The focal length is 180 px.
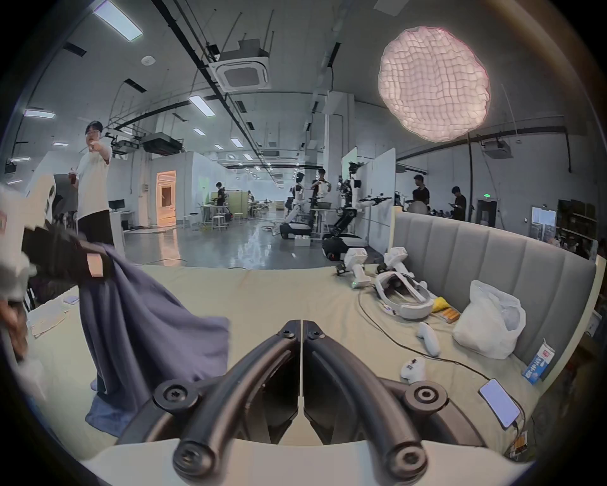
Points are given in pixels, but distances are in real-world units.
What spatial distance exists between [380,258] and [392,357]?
98.54 inches

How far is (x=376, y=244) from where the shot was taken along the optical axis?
3001 millimetres

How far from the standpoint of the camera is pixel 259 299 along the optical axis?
683mm

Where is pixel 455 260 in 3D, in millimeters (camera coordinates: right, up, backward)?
(618, -70, -558)

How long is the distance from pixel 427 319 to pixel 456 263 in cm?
26.1

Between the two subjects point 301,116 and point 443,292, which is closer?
point 443,292

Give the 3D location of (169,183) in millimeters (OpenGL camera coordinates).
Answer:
(-5406, 2406, -5669)

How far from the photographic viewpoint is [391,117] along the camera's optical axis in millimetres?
5441

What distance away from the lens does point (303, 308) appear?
638 mm

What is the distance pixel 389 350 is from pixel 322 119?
282.79 inches

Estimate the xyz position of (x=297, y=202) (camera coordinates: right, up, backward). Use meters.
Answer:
(-0.150, 0.902, -3.910)

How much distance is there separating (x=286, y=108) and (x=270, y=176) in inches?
108.55

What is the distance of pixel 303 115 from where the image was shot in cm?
587.9

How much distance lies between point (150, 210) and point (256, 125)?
216.03 inches

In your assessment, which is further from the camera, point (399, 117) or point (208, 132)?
point (208, 132)

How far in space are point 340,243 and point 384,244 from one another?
0.771m

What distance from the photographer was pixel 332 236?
2.680 meters

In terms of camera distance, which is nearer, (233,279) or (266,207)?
(233,279)

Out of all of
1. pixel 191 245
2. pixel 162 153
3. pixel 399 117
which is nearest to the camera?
pixel 399 117

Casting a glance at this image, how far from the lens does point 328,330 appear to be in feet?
1.679

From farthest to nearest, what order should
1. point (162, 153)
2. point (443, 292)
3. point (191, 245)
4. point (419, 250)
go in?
point (162, 153) → point (191, 245) → point (419, 250) → point (443, 292)

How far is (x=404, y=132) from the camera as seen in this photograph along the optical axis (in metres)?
5.723

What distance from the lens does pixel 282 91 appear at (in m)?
4.562
